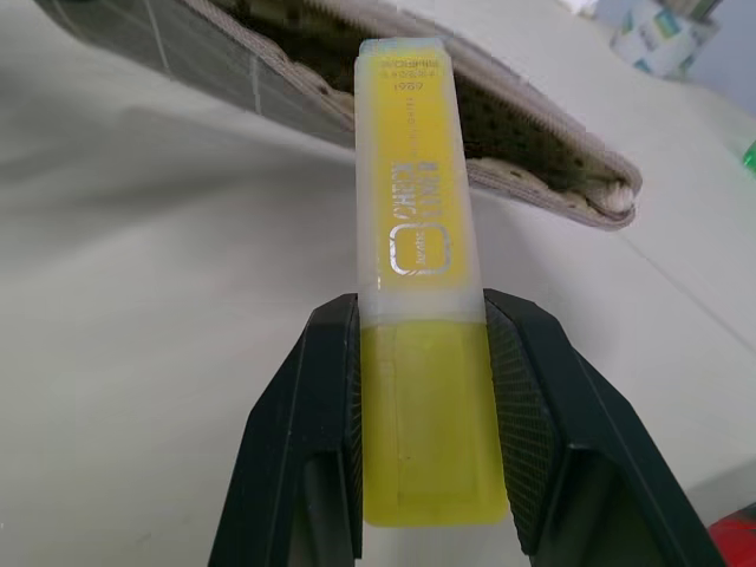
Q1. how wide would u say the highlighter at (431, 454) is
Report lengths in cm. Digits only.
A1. 2.4

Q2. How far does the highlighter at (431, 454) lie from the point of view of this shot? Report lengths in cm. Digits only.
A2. 7.8

